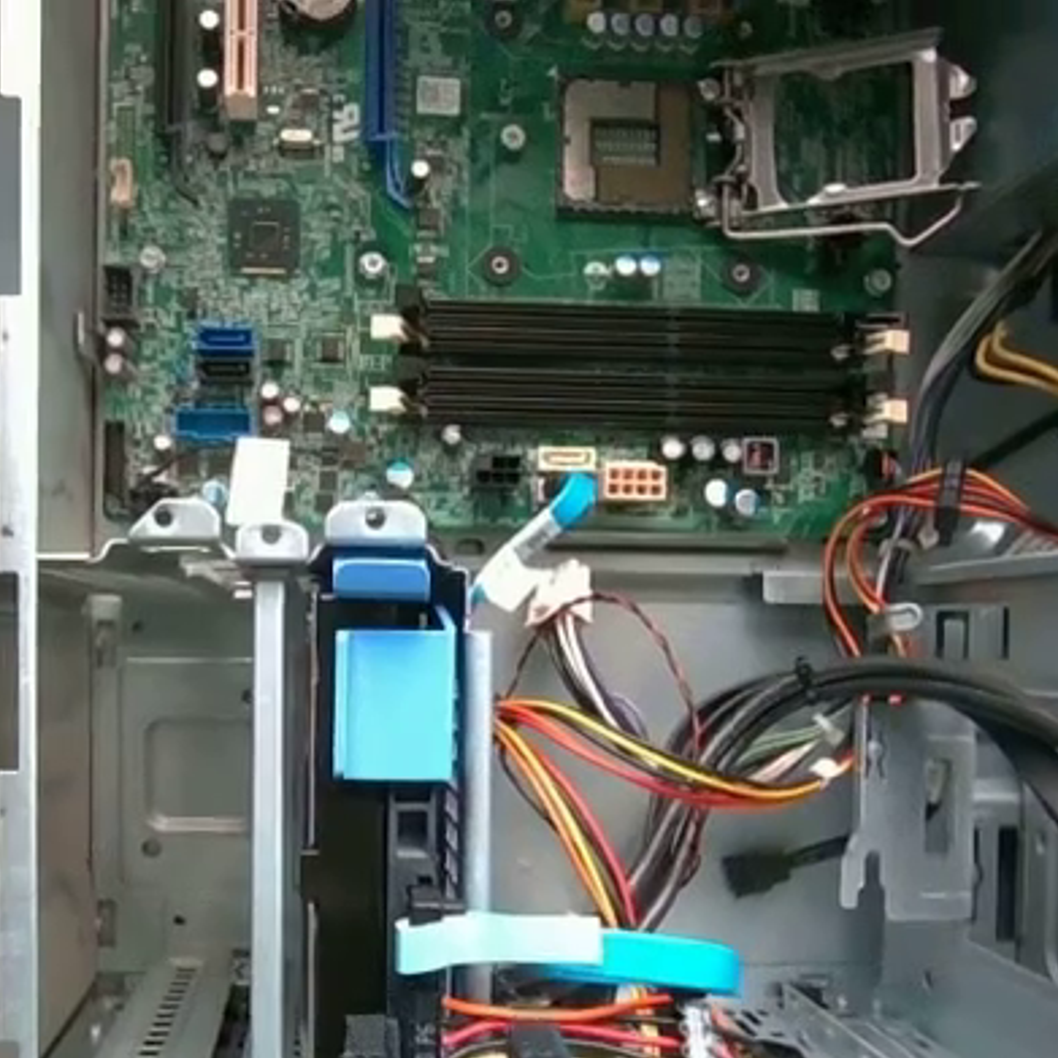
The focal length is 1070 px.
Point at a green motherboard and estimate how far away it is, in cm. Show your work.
Position in the image: (437, 198)
Edges: (104, 269), (894, 269)
Size in pixels = 894 - 104 = 790 px
Real size ≈ 24.6 cm
Depth = focal length · real size / size in pixels = 1070 · 24.6 / 790 = 33.3 cm
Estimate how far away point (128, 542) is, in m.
0.187
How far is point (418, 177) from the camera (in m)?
0.319
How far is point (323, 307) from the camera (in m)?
0.327
